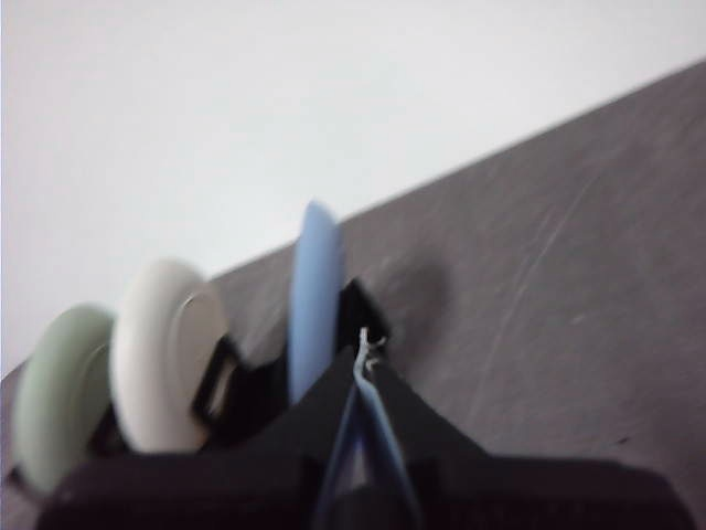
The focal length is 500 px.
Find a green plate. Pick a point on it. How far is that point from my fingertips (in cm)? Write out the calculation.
Where the fingertips would meet: at (361, 359), depth ~ 13.4 cm
Green plate: at (61, 391), depth ~ 45.3 cm
Ahead = object depth - fingertip depth = 45.3 - 13.4 = 31.9 cm
Right of the fingertips ~ -27.3 cm
Down from the fingertips ~ 9.0 cm
Straight-line distance = sqrt(ahead**2 + right**2 + down**2) = sqrt(31.9**2 + (-27.3)**2 + 9.0**2) = 42.9 cm
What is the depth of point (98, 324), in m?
0.515
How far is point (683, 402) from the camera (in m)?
0.324
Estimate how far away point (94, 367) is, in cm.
50.0
